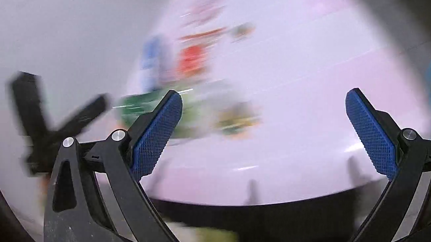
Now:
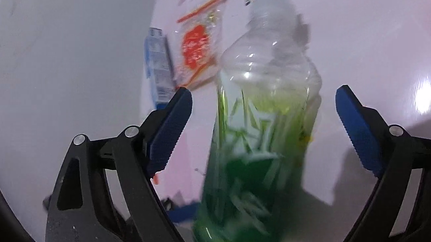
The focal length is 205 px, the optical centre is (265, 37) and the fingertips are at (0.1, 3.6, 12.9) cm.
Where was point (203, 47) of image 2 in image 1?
[194, 61]
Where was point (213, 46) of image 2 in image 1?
[203, 62]
